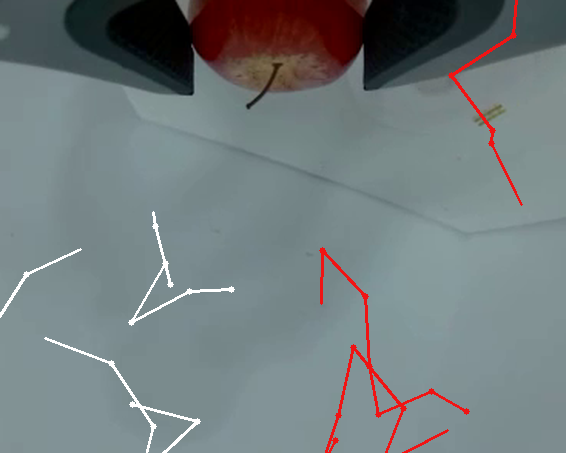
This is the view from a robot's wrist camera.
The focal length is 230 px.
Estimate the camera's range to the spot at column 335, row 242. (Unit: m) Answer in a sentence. I'd estimate 0.450 m.
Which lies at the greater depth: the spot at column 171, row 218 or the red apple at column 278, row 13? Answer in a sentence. The spot at column 171, row 218 is further.
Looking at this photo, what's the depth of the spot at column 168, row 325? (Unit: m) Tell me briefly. 0.381 m, roughly.
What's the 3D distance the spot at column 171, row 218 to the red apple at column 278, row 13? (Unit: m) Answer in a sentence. It's about 0.402 m.
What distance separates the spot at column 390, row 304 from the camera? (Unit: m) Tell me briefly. Estimated at 0.464 m.
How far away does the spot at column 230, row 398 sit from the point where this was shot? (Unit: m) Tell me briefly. Estimated at 0.390 m.
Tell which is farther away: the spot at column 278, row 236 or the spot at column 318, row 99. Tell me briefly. the spot at column 278, row 236
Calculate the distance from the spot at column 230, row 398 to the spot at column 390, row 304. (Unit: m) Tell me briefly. Somewhere around 0.366 m.
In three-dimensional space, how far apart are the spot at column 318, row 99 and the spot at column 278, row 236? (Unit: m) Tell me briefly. Just about 0.255 m.
